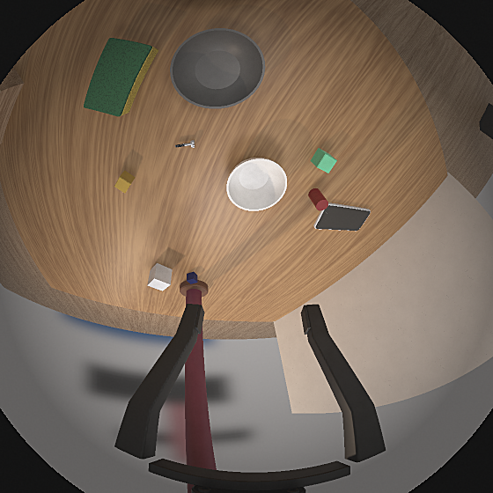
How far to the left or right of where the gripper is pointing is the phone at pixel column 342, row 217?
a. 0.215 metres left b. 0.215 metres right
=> b. 0.215 metres right
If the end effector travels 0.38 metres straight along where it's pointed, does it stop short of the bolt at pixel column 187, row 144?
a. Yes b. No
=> b. No
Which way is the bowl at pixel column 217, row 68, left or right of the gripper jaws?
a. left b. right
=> a. left
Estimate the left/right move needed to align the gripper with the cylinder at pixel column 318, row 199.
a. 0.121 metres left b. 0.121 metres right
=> b. 0.121 metres right
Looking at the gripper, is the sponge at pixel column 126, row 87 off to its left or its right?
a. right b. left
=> b. left
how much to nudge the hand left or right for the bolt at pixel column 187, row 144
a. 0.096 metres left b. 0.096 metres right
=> a. 0.096 metres left
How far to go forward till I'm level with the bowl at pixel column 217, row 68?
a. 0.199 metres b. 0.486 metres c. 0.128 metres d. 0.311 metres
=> a. 0.199 metres
